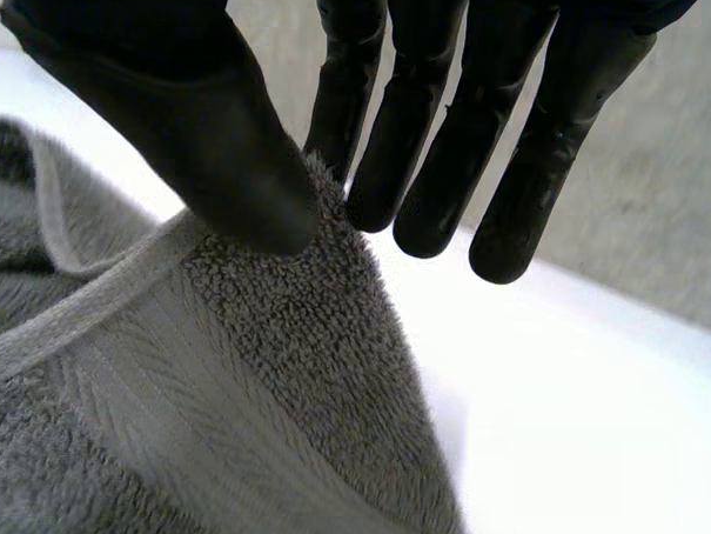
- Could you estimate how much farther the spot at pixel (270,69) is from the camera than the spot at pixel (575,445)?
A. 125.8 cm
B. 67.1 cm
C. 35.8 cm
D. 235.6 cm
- C
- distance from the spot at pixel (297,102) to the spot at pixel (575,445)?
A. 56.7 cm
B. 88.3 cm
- A
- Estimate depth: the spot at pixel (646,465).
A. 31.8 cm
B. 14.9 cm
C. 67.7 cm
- A
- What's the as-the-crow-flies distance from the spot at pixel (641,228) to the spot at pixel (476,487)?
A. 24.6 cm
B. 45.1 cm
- B
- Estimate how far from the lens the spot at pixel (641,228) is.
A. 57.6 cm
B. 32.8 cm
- A
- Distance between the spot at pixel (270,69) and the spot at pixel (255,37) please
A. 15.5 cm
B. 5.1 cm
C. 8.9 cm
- B
